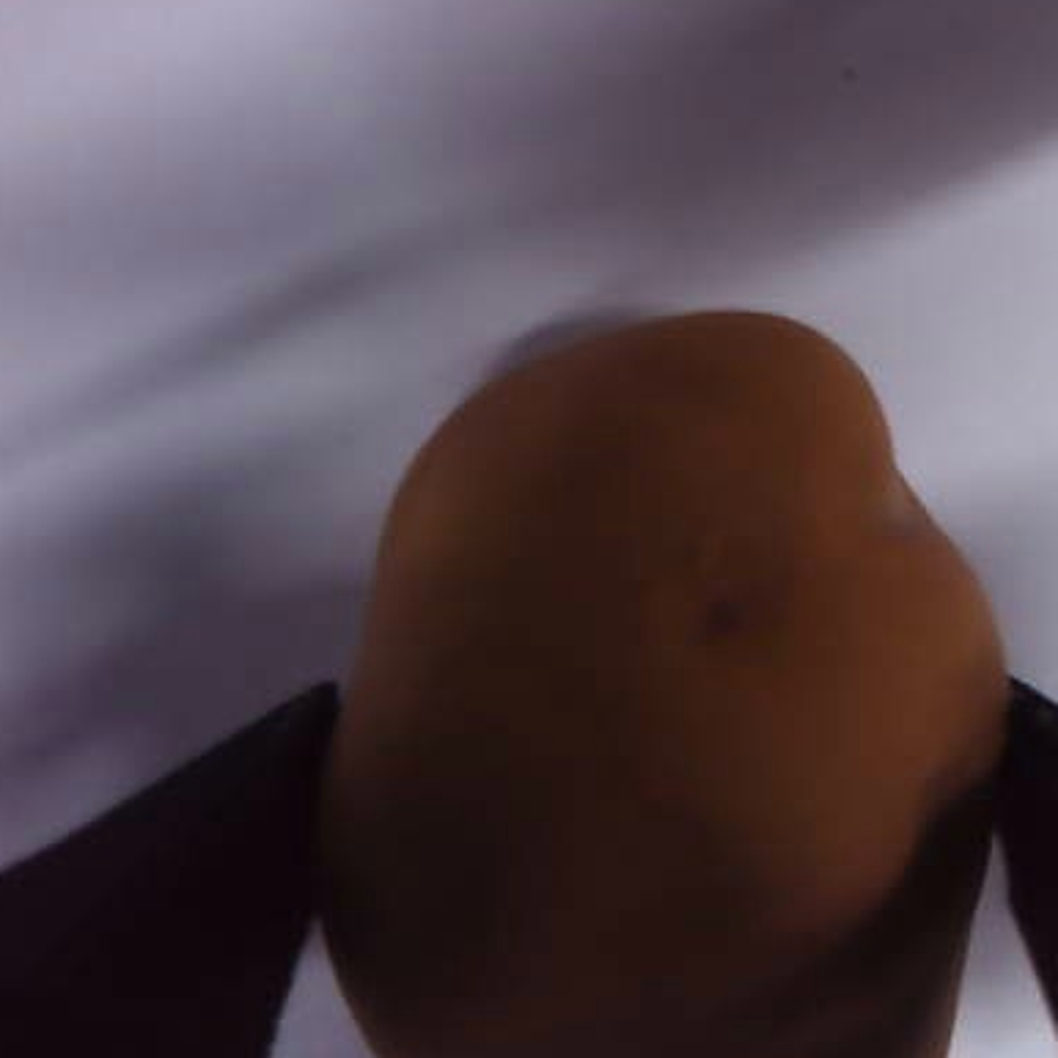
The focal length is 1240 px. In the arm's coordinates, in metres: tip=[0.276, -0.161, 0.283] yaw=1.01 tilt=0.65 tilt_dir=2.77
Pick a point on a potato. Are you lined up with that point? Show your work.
Potato: at (685, 715)
Where the gripper would land if lowered vertically: (660, 724)
Offset right in the picture ≈ 0.008 m
Offset up in the picture ≈ -0.003 m
Picture right, in the arm's axes = (cos(yaw), sin(yaw)) = (cos(1.01), sin(1.01)) = (0.532, 0.847)
Picture up, in the arm's axes = (-sin(yaw), cos(yaw)) = (-0.847, 0.532)
Move = offset right · picture right + offset up · picture up = 0.008 · (0.532, 0.847) + (-0.003) · (-0.847, 0.532) = (0.007, 0.005) m
New position = tip + move = (0.276, -0.161) + (0.007, 0.005) = (0.283, -0.156) m
Distance to move = √(0.007² + 0.005²) = 0.009 m
Lined up (within 0.02 m)? 0.009 < 0.02, so yes
